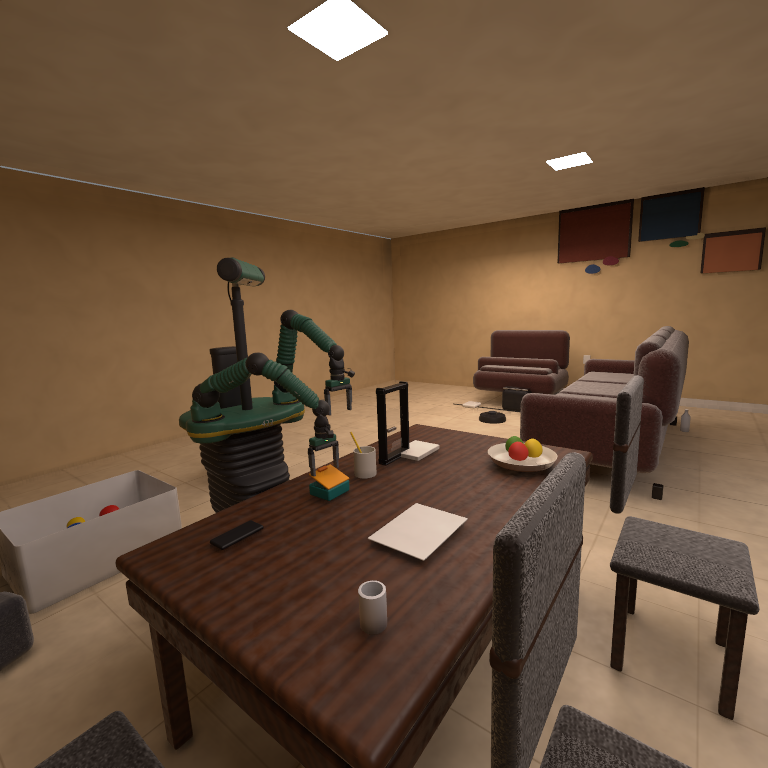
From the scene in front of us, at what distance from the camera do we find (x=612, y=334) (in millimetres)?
6354

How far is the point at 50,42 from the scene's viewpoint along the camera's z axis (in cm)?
212.2

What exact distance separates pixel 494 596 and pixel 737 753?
159.3 centimetres

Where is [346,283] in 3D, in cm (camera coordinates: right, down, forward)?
(-69.0, -184.9, 759.9)

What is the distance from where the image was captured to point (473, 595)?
111.8cm

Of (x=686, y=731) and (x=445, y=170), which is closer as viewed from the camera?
(x=686, y=731)

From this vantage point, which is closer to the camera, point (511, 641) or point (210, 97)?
point (511, 641)

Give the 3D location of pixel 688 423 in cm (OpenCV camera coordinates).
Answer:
(352.0, 45.7, 477.5)

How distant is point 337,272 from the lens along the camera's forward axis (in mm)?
7390

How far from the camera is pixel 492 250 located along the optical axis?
7.256 meters

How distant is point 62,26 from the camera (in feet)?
6.593

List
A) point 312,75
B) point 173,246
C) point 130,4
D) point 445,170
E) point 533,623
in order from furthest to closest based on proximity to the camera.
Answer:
point 173,246
point 445,170
point 312,75
point 130,4
point 533,623

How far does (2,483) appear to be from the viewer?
3.979 metres

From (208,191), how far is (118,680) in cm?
469.6

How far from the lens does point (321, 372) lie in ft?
23.847

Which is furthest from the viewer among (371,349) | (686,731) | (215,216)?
(371,349)

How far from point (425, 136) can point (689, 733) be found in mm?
3951

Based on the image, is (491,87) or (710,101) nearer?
(491,87)

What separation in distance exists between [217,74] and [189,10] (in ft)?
1.765

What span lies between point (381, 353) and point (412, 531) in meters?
7.298

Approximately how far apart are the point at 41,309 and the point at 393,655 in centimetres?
486.8

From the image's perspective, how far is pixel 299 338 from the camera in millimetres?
6805

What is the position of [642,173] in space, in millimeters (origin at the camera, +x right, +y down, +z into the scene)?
(2952, -2404, 4717)
